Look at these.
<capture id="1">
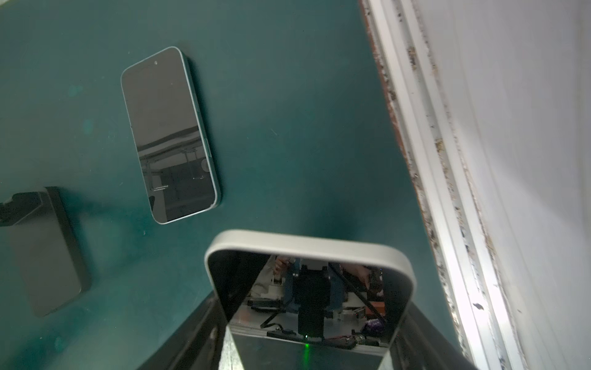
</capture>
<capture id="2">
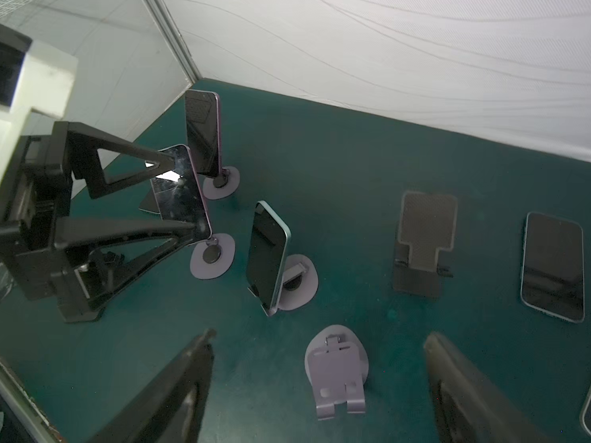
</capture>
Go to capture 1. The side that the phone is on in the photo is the left.
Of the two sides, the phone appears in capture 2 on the right.
